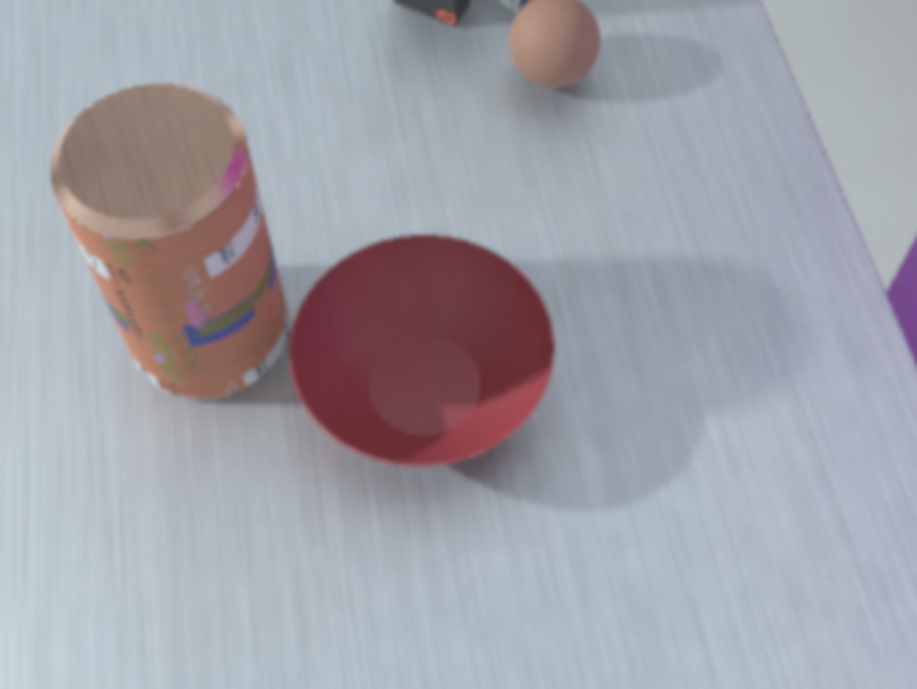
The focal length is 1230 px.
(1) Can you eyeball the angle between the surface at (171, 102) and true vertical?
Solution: 89°.
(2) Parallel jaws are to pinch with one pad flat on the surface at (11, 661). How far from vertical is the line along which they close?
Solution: 0°.
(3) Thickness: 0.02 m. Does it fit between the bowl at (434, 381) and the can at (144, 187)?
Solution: No.
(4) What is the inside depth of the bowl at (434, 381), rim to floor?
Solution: 0.03 m.
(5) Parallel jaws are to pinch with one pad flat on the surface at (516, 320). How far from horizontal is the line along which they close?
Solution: 38°.
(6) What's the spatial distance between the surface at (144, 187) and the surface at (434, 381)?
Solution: 0.15 m.
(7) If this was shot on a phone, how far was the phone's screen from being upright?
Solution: 60°.
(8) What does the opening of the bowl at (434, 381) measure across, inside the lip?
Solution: 0.10 m.
